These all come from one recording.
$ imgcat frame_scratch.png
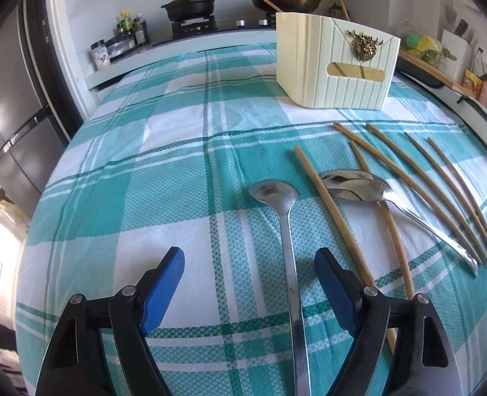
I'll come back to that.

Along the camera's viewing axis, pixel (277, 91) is 27 centimetres out.
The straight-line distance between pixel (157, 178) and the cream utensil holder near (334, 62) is 23 centimetres.
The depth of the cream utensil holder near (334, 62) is 18 centimetres.
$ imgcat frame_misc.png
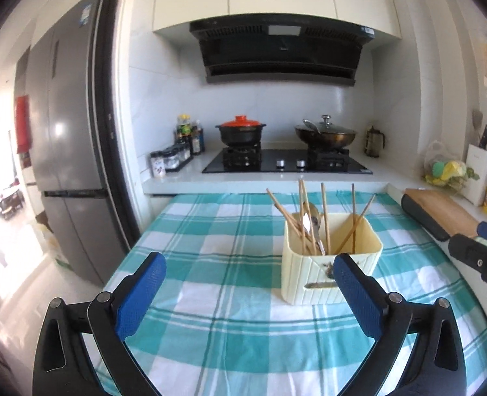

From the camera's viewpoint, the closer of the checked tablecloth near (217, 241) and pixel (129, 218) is the checked tablecloth near (217, 241).
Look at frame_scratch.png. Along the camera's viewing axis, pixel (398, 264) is 10 centimetres out.
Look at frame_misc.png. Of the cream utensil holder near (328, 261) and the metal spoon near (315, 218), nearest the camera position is the cream utensil holder.
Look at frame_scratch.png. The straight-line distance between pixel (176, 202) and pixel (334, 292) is 13 centimetres.
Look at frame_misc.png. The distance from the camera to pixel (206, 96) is 112 centimetres.
